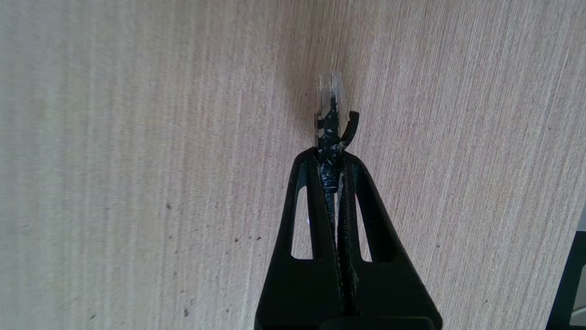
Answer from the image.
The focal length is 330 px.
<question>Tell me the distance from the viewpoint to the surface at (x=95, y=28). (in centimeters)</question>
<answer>It's 12.4 cm away.</answer>
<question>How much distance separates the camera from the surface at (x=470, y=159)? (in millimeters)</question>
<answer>The camera is 133 mm from the surface at (x=470, y=159).</answer>
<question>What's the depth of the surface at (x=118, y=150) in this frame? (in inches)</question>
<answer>Estimated at 5.2 in.</answer>
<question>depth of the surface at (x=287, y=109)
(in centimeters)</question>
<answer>13.0 cm, roughly.</answer>
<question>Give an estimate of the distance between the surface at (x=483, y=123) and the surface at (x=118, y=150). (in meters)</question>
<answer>They're about 0.145 m apart.</answer>
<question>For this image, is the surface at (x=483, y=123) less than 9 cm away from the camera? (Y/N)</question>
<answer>N</answer>
